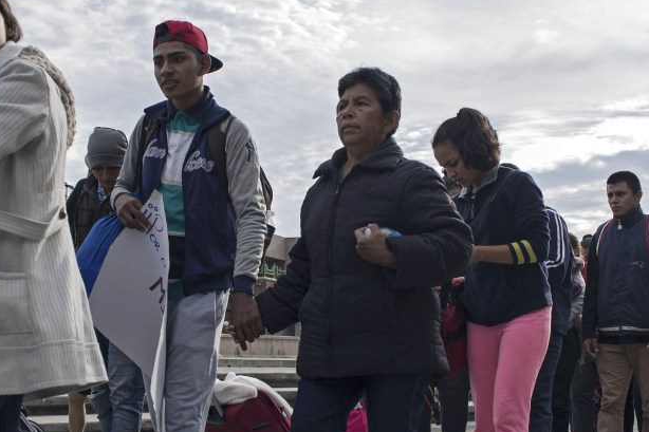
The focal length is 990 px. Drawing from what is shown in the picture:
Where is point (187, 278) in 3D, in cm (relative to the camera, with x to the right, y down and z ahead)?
(-54, 24, 386)

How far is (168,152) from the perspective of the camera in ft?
13.3

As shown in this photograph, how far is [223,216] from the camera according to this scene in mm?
3960

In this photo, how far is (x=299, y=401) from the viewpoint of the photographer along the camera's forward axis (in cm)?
358

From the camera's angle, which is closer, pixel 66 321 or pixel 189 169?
pixel 66 321

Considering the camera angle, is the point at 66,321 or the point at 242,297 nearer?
the point at 66,321

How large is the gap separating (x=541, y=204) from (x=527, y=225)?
141 millimetres

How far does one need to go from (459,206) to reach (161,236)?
222 cm

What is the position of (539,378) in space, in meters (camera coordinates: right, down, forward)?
(1.29, 0.98, 5.95)

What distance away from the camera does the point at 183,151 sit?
402cm

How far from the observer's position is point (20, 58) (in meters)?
2.79

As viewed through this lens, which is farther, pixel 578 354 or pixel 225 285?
pixel 578 354

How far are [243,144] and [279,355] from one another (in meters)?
22.7

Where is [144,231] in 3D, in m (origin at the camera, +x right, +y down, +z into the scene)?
(-0.71, 0.06, 3.90)

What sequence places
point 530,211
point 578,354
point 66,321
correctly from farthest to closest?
point 578,354 → point 530,211 → point 66,321

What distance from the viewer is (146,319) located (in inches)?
151

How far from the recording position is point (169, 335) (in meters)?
3.89

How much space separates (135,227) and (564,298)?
3324 mm

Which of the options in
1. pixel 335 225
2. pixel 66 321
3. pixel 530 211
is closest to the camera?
pixel 66 321

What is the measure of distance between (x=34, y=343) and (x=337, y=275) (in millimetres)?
1286

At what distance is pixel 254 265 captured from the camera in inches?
147

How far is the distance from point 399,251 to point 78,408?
3850 millimetres

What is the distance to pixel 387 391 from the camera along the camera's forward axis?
11.5ft
